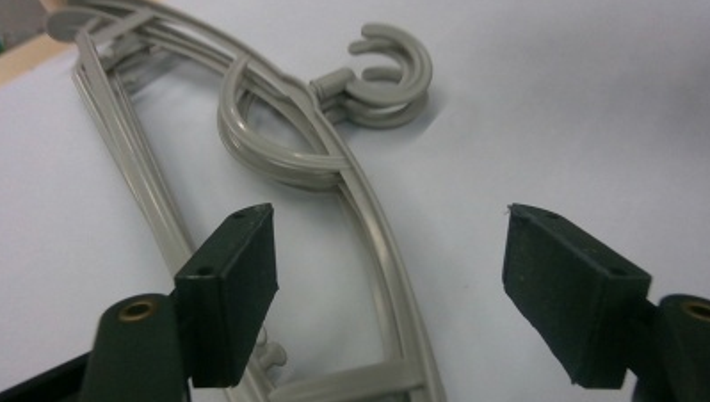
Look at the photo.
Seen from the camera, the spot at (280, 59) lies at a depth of 0.310 m.
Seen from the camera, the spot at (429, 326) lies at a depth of 0.178 m.
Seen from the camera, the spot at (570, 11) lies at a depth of 0.328 m.
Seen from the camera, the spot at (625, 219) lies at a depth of 0.206 m.
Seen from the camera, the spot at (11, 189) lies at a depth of 0.243 m.
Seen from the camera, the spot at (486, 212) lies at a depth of 0.214 m.
